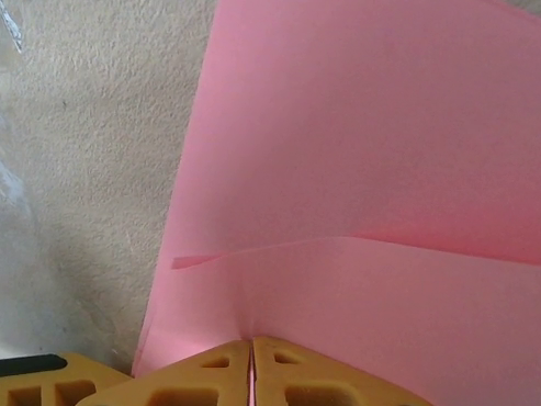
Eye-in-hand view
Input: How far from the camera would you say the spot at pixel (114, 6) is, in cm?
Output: 6.6 cm
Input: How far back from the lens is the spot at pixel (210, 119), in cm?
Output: 6.9 cm
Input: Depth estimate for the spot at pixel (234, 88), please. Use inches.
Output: 2.5 in
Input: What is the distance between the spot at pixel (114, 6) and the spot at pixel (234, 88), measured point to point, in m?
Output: 0.024 m
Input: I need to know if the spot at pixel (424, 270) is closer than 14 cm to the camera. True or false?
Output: true
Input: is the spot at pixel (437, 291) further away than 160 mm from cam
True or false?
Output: false
